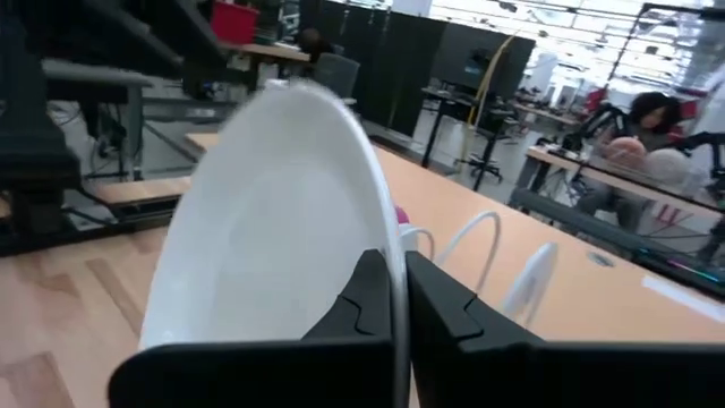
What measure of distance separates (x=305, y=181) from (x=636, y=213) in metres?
3.226

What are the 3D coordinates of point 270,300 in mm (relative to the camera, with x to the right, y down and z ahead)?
(-48, 48, 179)

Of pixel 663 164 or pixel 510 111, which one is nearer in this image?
pixel 663 164

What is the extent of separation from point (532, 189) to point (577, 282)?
1881 mm

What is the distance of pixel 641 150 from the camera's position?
6.714 ft

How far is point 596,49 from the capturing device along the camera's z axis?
4056 millimetres

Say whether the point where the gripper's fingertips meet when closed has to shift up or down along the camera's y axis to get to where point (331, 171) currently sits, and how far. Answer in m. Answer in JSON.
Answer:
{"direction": "up", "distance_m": 0.032}

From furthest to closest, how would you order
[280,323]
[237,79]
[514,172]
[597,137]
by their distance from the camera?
[514,172], [237,79], [597,137], [280,323]

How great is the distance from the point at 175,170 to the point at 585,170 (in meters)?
2.608

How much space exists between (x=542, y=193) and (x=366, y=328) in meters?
2.963

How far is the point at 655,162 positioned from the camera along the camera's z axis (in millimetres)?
2010

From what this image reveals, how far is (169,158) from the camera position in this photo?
261.4 cm

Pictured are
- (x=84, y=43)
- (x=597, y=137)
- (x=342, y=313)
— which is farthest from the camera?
(x=597, y=137)

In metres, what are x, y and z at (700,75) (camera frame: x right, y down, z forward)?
(3.017, -1.160, 3.317)

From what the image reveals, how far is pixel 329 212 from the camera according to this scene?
0.522 ft

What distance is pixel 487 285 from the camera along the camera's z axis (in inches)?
28.80

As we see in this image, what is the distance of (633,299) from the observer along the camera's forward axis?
84.3cm

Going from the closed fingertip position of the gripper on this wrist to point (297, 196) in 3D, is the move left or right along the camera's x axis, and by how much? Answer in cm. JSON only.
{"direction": "left", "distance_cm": 4.5}

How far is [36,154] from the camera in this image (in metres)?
0.456

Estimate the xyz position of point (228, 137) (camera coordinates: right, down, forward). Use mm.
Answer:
(-78, -36, 204)

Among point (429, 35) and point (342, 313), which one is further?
point (429, 35)

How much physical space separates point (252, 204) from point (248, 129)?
40 mm

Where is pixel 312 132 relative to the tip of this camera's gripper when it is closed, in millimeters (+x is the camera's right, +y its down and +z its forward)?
(-36, -51, 58)

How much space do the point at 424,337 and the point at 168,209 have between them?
68.2cm

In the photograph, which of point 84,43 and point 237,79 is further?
point 237,79

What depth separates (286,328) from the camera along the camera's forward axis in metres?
0.166

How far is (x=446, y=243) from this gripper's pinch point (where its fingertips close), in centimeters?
76.1
